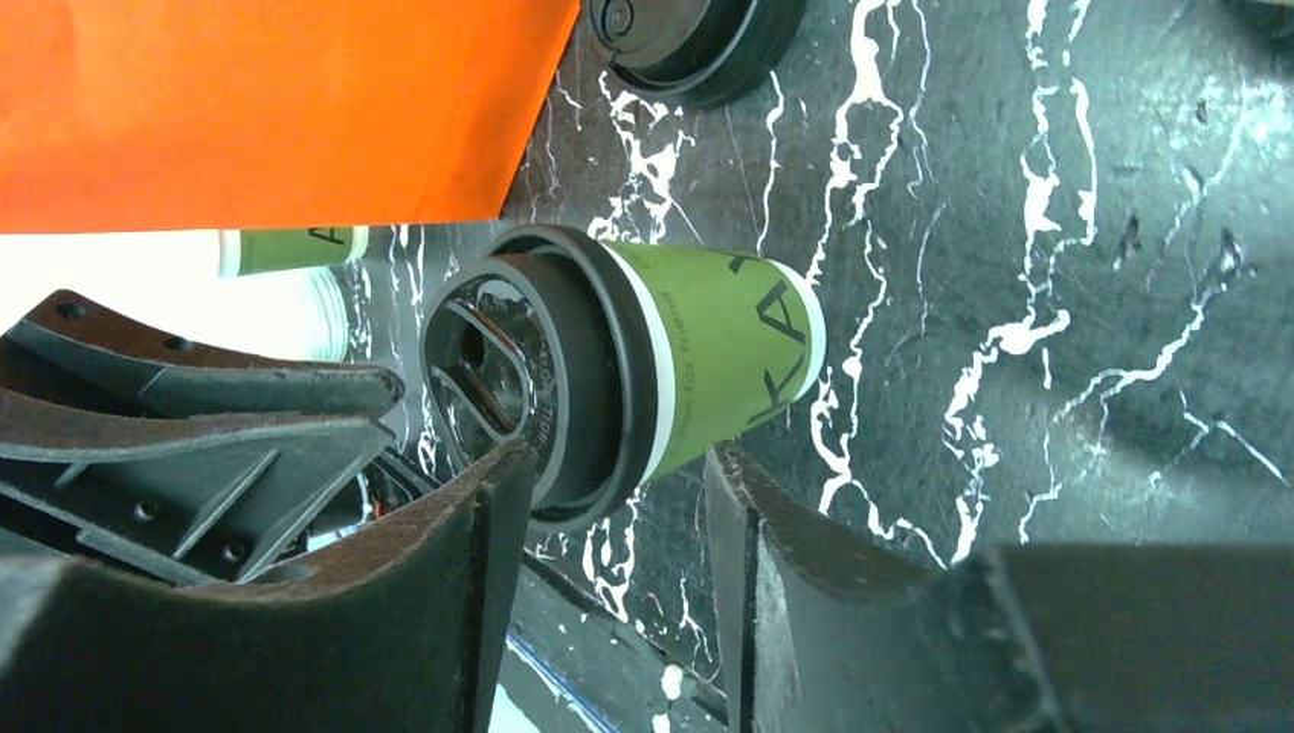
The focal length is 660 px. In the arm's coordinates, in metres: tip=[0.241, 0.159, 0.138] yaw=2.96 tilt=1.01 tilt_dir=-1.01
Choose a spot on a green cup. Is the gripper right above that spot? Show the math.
Green cup: at (258, 251)
Going straight down, the gripper lands at: (881, 375)
Gap right in the image ≈ -0.432 m
Gap up in the image ≈ 0.040 m
Image right, in the arm's axes = (cos(yaw), sin(yaw)) = (cos(2.96), sin(2.96)) = (-0.984, 0.181)
Image up, in the arm's axes = (-sin(yaw), cos(yaw)) = (-0.181, -0.984)
Move = gap right · image right + gap up · image up = -0.432 · (-0.984, 0.181) + 0.040 · (-0.181, -0.984) = (0.418, -0.118) m
Goal = tip + move = (0.241, 0.159) + (0.418, -0.118) = (0.659, 0.041) m
Distance to move = √(0.418² + (-0.118)²) = 0.434 m
Lined up (within 0.02 m)? 0.434 ≥ 0.02, so no
